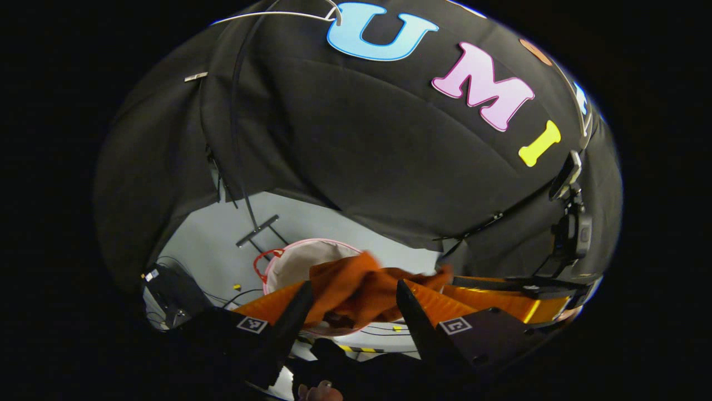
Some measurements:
How far is the surface at column 405, row 303 away from the surface at column 480, row 192 in cm? A rough figure will do.

about 80 cm

please estimate depth for the surface at column 480, row 192
Report lengths in cm. A rough figure will do.

about 68 cm

Could you check which is nearer to the camera, the surface at column 268, row 206 or the surface at column 405, row 303?

the surface at column 405, row 303

Estimate how far from the lens the surface at column 363, row 151 is. Report lengths in cm. A rough figure will do.

about 71 cm

Estimate the camera's range to the surface at column 237, row 179. Report lengths in cm. A rough figure will do.

about 91 cm

what is the distance from camera to the surface at column 208, row 153 minus the distance to the surface at column 403, row 302
Report lengths in cm. A rough figure will do.

about 60 cm

